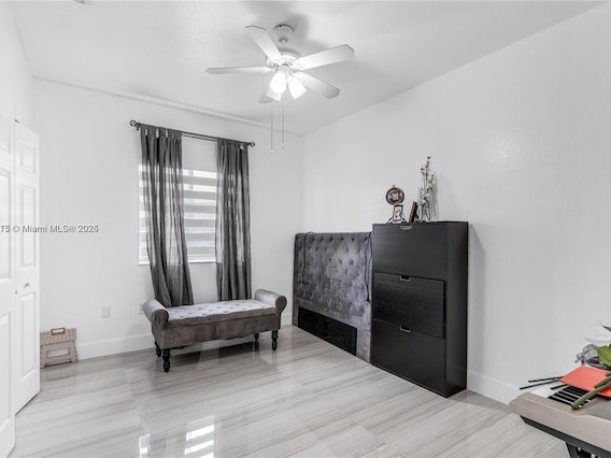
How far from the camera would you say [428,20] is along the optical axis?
2.23 metres

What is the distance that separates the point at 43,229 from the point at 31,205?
0.88 metres

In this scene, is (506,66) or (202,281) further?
(202,281)

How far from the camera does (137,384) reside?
278 cm

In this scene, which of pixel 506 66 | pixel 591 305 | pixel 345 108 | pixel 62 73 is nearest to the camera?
pixel 591 305

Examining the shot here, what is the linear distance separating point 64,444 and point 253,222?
2897mm

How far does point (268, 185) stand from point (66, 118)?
2.33 m

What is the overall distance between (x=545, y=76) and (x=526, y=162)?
2.00 feet

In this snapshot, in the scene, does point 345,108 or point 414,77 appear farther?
point 345,108

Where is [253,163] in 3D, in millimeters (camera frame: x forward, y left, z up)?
(4396, 704, 881)

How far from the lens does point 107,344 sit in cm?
340

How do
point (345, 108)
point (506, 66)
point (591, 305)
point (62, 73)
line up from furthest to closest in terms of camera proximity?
point (345, 108) → point (62, 73) → point (506, 66) → point (591, 305)

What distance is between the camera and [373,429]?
7.09ft

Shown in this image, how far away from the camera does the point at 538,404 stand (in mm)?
770

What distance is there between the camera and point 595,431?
0.67 m

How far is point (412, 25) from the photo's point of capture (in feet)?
7.47

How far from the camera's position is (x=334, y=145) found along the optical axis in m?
4.29

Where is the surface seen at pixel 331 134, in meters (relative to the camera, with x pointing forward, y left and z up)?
(4.33, -0.35, 1.25)

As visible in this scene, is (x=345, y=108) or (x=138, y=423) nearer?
(x=138, y=423)

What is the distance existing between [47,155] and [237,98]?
1.94m

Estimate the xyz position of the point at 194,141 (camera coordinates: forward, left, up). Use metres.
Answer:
(3.94, 1.35, 1.06)

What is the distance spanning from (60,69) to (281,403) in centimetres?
345

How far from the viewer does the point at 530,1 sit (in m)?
2.04
